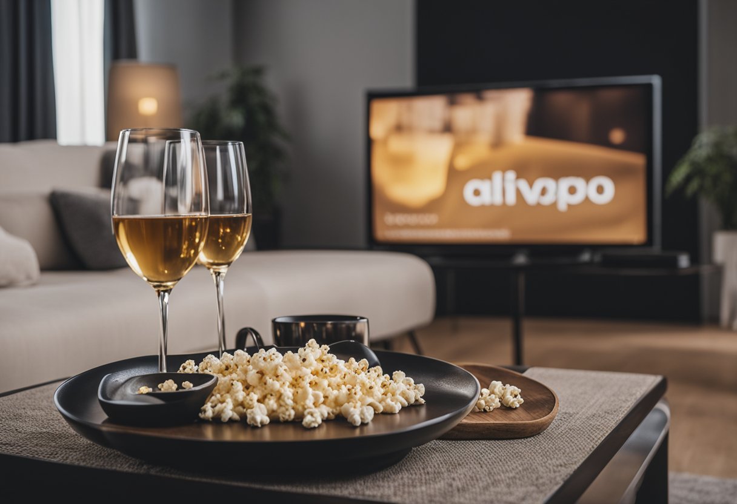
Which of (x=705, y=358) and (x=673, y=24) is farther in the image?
(x=673, y=24)

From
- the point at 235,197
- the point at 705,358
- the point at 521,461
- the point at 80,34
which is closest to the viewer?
the point at 521,461

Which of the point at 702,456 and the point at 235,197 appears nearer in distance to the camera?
the point at 235,197

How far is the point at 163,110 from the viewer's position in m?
3.86

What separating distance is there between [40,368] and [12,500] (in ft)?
3.01

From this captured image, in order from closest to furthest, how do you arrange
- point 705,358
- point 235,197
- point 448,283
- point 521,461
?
point 521,461 < point 235,197 < point 705,358 < point 448,283

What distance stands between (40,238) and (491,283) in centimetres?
318

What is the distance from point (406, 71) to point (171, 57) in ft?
4.75

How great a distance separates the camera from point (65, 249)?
7.77 ft

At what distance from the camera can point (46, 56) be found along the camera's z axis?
12.9 feet

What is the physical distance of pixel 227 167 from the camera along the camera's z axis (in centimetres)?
78

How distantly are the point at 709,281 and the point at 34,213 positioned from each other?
3.61m

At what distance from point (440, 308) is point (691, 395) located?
92.5 inches

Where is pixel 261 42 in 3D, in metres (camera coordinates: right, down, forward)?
(-0.72, -1.41, 5.48)

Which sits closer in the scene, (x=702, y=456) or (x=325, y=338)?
(x=325, y=338)

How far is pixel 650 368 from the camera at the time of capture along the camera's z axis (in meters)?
3.31

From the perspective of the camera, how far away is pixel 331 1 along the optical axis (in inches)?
208

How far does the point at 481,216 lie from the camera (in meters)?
3.69

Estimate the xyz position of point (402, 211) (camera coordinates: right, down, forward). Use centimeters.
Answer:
(16, -19, 380)

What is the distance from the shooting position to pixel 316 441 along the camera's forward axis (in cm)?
56

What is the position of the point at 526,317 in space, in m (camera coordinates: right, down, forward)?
(0.95, 0.40, 4.91)

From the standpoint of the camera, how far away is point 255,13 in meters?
5.51

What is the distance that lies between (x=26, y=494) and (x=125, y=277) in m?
1.52
